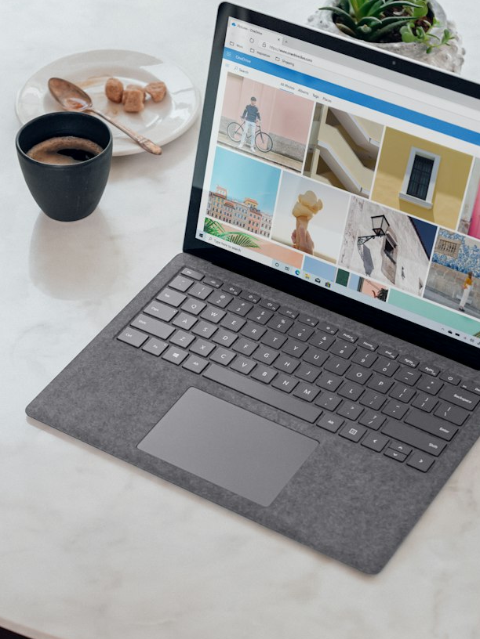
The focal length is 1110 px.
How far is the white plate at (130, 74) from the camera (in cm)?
126.6
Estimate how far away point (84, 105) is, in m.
1.25
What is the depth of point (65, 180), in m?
1.12
